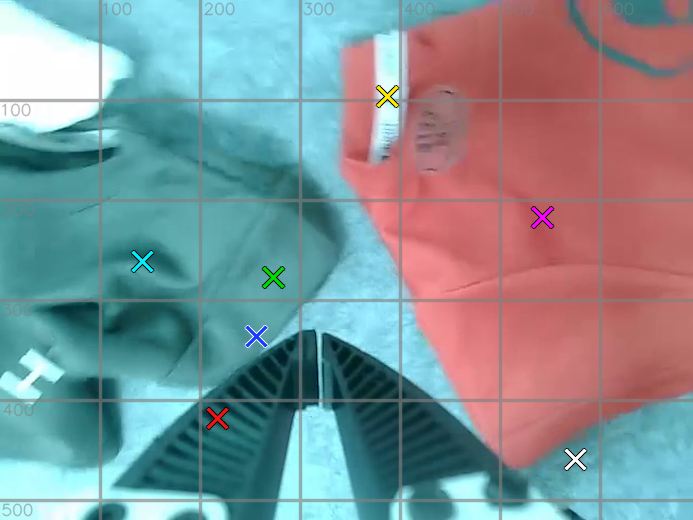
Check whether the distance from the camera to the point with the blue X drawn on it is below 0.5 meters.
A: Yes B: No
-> A
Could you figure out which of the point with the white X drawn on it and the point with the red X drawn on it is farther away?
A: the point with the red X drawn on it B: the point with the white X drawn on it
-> B
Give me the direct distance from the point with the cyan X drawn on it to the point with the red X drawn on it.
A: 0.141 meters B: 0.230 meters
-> A
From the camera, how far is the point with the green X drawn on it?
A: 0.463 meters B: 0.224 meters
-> B
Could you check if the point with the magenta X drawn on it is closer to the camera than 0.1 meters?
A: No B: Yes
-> A
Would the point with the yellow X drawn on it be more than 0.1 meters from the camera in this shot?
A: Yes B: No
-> A
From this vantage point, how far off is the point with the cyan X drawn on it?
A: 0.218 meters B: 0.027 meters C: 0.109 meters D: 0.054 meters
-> A
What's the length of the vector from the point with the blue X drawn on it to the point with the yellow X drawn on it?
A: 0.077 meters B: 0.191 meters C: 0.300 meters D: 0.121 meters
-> D
